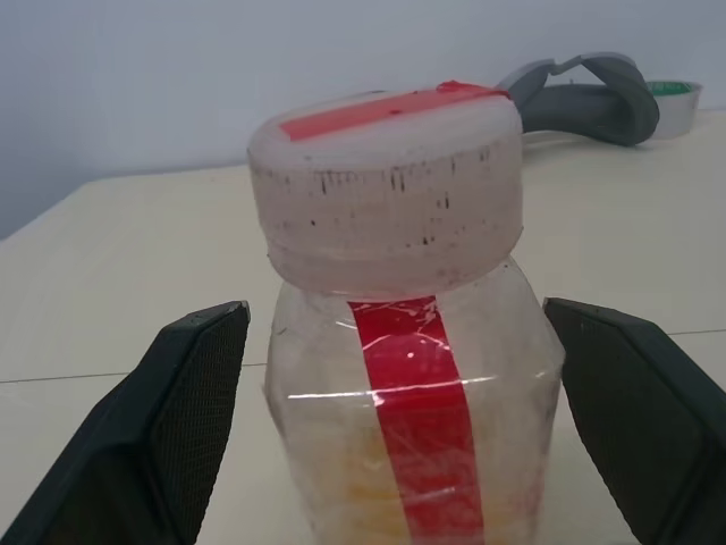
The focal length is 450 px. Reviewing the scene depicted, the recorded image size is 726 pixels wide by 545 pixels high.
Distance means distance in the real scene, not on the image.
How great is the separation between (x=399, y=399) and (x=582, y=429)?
0.039 meters

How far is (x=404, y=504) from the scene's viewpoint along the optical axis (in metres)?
0.087

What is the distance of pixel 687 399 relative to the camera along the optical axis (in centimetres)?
6.0

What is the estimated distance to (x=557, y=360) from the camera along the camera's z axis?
3.47 inches

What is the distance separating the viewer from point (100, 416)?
0.197ft

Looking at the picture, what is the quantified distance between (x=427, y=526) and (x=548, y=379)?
38 mm

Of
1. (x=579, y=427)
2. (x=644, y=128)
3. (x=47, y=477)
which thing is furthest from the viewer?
(x=644, y=128)

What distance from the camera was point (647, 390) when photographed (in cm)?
6.6

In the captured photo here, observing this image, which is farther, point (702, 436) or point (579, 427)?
point (579, 427)

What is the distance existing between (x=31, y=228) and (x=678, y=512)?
2.101 feet

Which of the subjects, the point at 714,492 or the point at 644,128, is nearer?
the point at 714,492

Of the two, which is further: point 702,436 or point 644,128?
point 644,128

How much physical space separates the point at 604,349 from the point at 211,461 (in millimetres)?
70

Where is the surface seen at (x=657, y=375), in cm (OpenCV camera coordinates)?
(4.3, 1.4, 6.5)

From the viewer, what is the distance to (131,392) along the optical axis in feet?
0.204

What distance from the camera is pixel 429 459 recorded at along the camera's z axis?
0.252ft

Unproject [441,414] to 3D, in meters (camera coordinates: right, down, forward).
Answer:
(0.013, 0.023, 0.073)

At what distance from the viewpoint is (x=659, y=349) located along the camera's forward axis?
0.226ft

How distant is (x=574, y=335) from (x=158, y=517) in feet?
0.250

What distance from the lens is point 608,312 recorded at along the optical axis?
8.2 cm

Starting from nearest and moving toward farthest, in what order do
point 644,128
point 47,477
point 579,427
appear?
1. point 47,477
2. point 579,427
3. point 644,128

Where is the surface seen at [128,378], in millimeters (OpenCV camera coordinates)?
(-34, 15, 65)

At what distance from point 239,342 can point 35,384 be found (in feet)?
0.836
